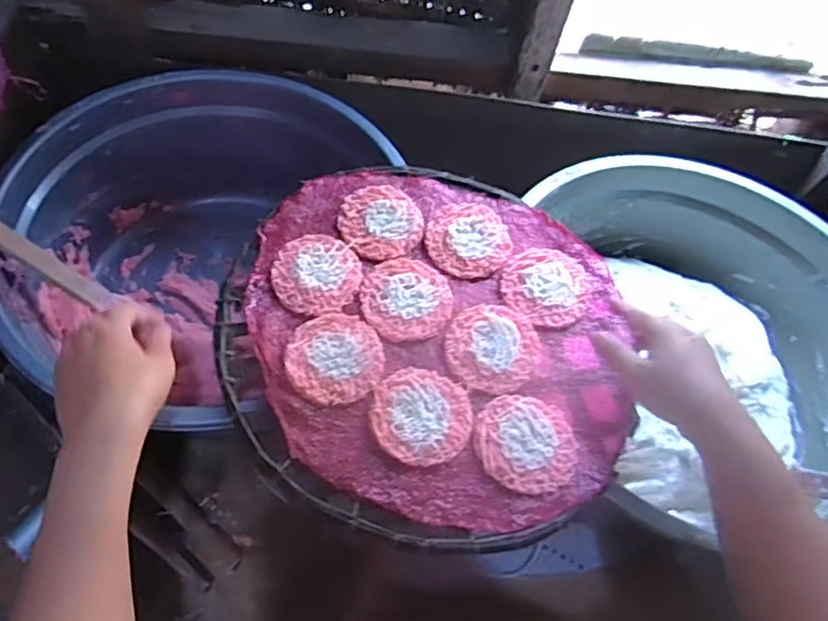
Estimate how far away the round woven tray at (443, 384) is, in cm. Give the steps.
Edges: (218, 335), (626, 335)
True size ≈ 35.0 cm
Apparent size = 626 − 218 = 408 px
Focal length ≈ 600 px
Distance from the camera = focal length × true size ÷ apparent size = 600 × 35.0 ÷ 408 = 51.5 cm
